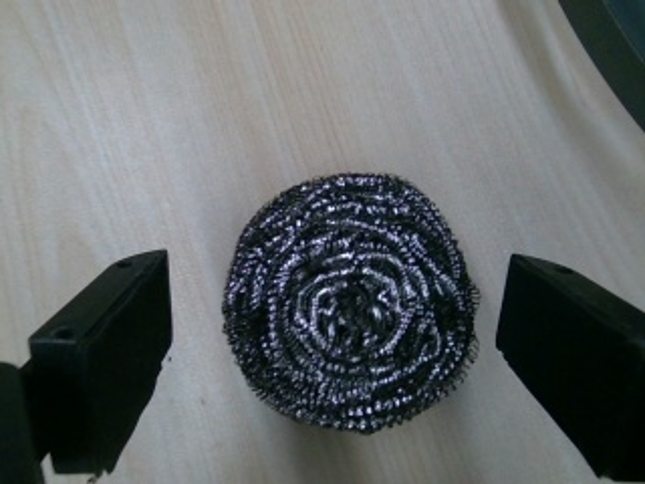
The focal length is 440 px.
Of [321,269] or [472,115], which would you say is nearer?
[321,269]

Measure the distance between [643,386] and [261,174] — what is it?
0.333 ft

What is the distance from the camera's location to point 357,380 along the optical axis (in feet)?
0.308

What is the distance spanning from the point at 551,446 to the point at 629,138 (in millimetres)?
92

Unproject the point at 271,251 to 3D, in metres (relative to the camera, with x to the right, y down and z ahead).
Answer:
(-0.012, 0.002, 0.097)

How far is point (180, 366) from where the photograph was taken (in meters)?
0.129

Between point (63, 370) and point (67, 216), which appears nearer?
point (63, 370)

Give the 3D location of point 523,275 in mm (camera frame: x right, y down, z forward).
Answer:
(40, 7, 91)

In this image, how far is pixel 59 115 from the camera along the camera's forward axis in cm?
13.2

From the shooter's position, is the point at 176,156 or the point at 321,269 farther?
the point at 176,156

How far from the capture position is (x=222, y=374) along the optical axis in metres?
0.129

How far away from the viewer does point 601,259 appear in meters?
0.132

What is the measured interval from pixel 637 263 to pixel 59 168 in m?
0.175

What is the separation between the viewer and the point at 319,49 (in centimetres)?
13.5

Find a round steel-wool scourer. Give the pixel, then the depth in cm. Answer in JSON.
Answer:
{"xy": [351, 301], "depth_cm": 9.4}

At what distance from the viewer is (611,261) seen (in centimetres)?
13.2

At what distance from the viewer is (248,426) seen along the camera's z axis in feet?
0.420

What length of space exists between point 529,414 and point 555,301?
0.205ft
